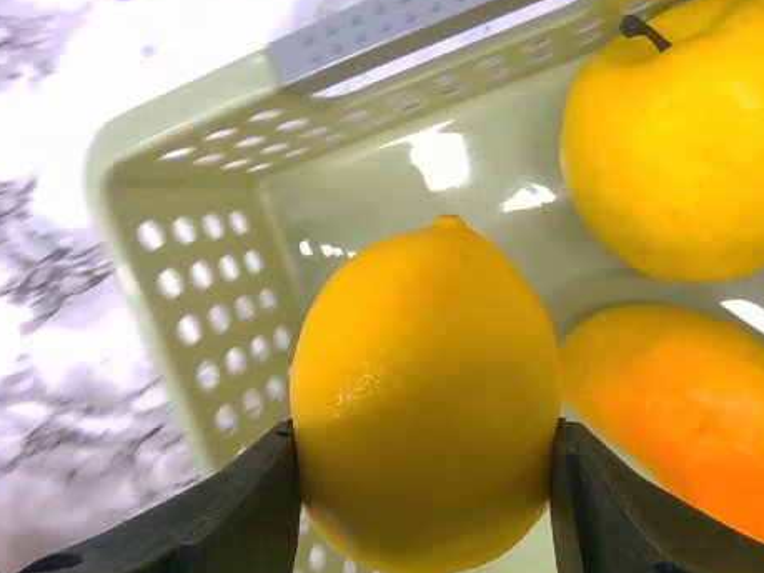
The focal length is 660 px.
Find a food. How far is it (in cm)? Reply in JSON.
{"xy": [709, 144], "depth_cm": 15.3}
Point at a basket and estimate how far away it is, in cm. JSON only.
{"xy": [238, 185], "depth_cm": 23.6}
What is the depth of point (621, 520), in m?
0.09
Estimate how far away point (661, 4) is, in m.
0.18
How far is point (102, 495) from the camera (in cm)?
30.6
